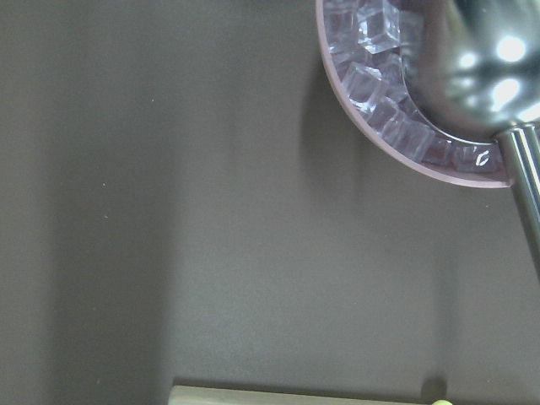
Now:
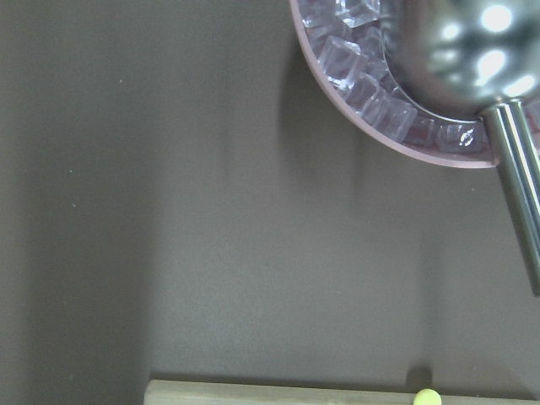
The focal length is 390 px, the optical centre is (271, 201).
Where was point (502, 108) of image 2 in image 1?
[516, 132]
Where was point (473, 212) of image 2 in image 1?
[487, 228]
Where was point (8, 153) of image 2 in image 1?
[46, 167]
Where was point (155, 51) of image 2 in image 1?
[186, 73]
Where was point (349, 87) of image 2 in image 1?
[371, 109]
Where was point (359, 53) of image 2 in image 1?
[380, 78]
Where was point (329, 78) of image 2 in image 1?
[351, 101]
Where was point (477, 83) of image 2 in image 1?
[492, 108]
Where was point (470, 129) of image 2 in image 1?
[485, 150]
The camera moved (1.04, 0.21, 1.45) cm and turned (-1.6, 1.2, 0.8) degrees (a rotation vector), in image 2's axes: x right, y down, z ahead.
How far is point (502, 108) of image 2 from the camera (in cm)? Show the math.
Match in image 1: (516, 132)
Lens distortion: small
With the camera's turn undone = (516, 132) rotated by (1.6, -1.2, -0.8) degrees = (505, 118)
Shift in y = 118 - 108 = 10 px
Pixels from centre = 118 - 201 = -83 px
Depth = (focal length × move down - pixels from centre × move ahead) / shift = (390 × 0.21 - (-83) × 1.45) / 10 = (81.9 - (-120.35)) / 10 = 202.25 / 10 = 20.2 cm
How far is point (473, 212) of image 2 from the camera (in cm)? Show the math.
Match in image 1: (487, 228)
Lens distortion: small
With the camera's turn undone = (487, 228) rotated by (1.6, -1.2, -0.8) degrees = (476, 214)
Shift in x = 476 - 473 = 3 px, too small to triangulate
Depth ≈ 31.2 cm
